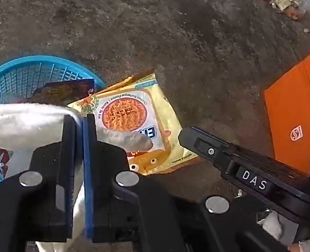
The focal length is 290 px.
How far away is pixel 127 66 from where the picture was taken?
817mm

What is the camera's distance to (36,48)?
0.700 metres

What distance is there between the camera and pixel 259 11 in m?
1.325

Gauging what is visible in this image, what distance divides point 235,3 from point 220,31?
0.908 ft

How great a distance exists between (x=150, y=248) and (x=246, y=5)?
1.435m

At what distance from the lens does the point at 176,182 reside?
2.419ft

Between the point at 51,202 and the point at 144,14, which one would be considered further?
the point at 144,14

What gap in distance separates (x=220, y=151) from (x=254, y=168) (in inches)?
1.45

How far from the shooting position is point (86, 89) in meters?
0.480

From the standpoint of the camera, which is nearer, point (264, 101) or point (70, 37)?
point (70, 37)

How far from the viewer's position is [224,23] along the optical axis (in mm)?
1130

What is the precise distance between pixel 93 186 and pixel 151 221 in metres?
0.024

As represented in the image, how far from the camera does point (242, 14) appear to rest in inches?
48.41

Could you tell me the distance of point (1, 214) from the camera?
6.5cm

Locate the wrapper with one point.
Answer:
(125,116)

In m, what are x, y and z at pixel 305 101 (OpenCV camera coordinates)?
(0.488, -0.044, 0.837)

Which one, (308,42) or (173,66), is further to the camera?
(308,42)

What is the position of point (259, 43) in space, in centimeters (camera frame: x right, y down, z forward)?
(48.1, -33.1, 119.7)
